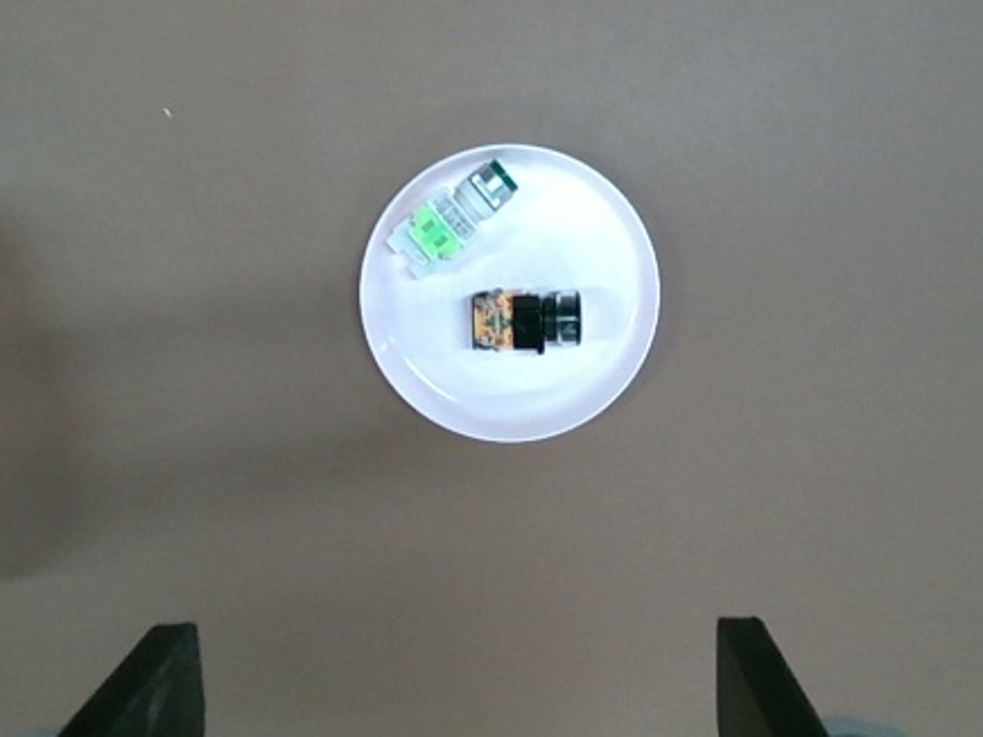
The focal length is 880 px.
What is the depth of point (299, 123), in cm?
54.0
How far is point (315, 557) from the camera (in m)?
0.582
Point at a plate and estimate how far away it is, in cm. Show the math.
Pixel: (568, 233)
Edge pixels: (360, 293), (658, 293)
Apparent size = 658 − 360 = 298 px
Real size ≈ 18.5 cm
Depth = focal length × real size / apparent size = 880 × 18.5 / 298 = 54.6 cm
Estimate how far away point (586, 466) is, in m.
0.574
